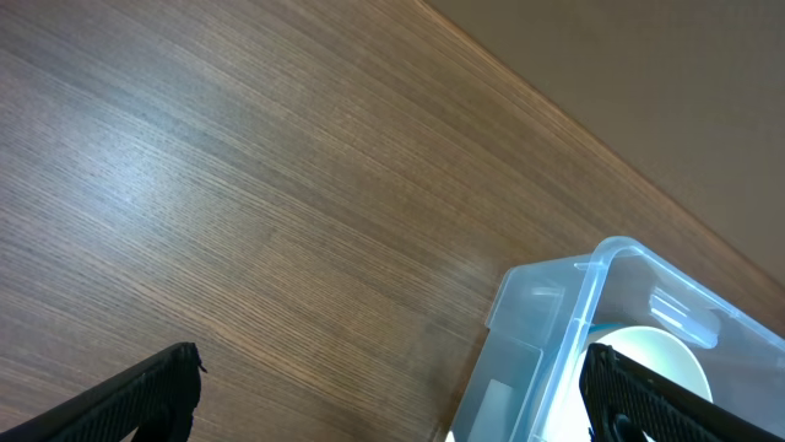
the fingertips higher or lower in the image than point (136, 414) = higher
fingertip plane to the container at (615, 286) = 20.8 centimetres
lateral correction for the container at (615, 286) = right
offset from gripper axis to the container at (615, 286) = 18.9 centimetres right, 12.5 centimetres down
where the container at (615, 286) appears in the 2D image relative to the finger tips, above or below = above
